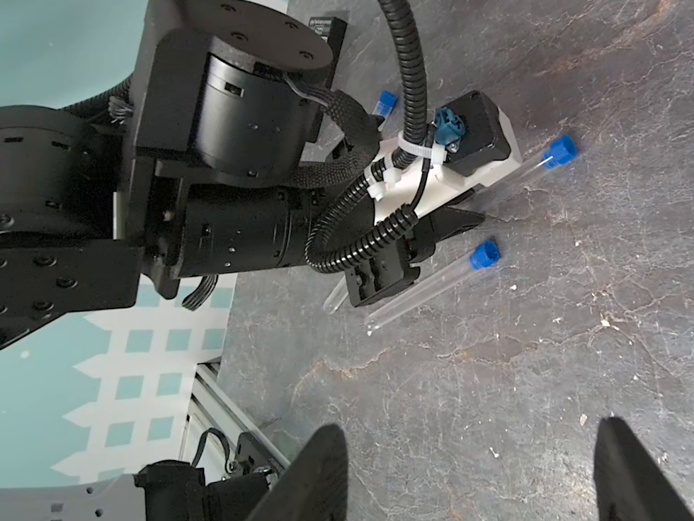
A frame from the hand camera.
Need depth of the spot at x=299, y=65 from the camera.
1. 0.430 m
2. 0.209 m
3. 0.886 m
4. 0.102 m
2.

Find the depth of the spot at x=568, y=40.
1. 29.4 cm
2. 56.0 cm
1.

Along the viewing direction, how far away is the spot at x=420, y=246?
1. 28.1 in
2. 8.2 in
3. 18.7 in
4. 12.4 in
4.

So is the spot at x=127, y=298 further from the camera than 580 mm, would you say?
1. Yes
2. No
2.

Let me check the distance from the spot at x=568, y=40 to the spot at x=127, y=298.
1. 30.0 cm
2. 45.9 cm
1.

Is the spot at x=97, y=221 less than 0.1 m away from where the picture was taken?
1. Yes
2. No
2.

